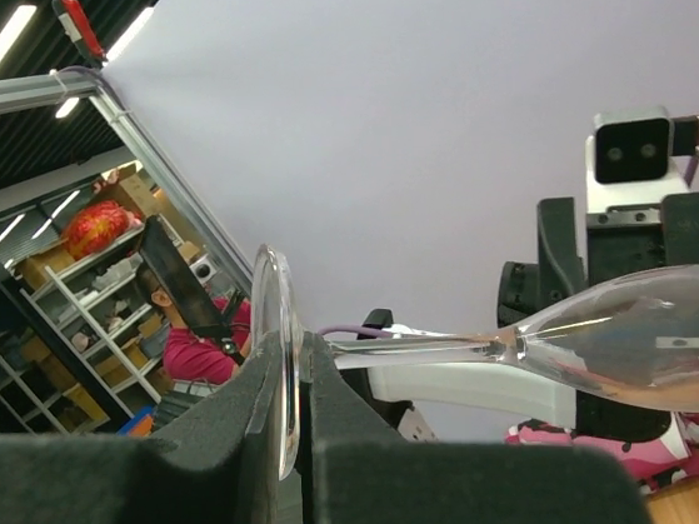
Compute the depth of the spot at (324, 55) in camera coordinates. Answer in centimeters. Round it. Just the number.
74
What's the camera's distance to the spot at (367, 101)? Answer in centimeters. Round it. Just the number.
75
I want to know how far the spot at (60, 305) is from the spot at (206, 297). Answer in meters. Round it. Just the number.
3.87
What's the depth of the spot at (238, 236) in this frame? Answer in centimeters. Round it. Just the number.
89
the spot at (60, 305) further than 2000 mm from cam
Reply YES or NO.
YES.
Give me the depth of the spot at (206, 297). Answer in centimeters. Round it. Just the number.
77
